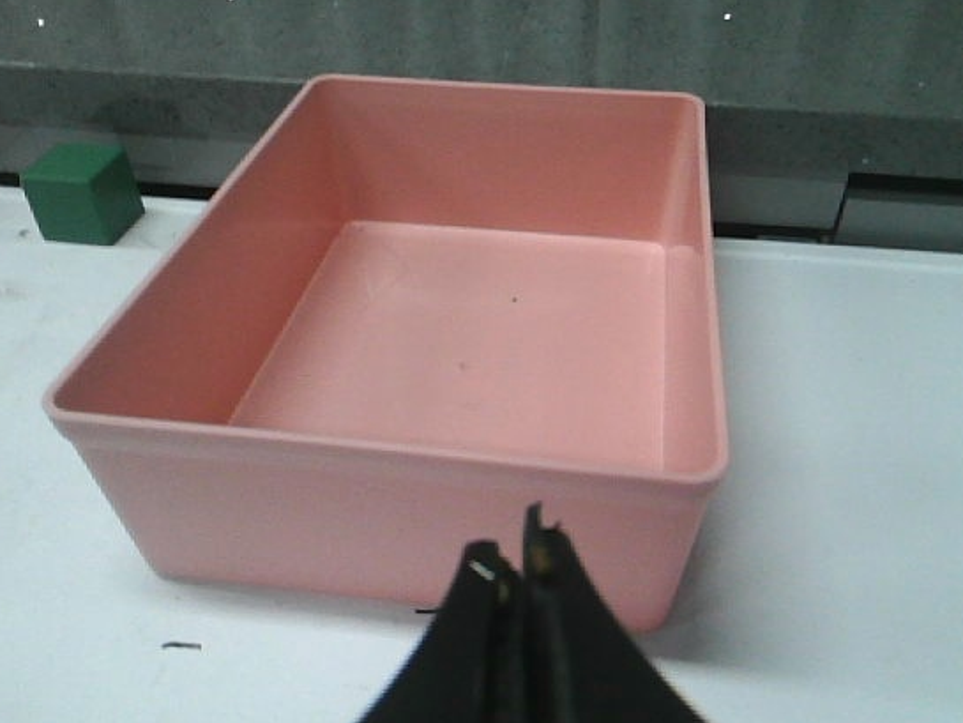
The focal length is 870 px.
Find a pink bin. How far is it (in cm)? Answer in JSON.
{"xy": [432, 320], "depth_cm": 50.8}
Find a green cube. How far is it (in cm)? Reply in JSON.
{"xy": [82, 193], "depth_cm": 55.1}
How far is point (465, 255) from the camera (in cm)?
56.4
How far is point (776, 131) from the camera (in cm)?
53.0
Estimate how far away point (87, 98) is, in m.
0.58
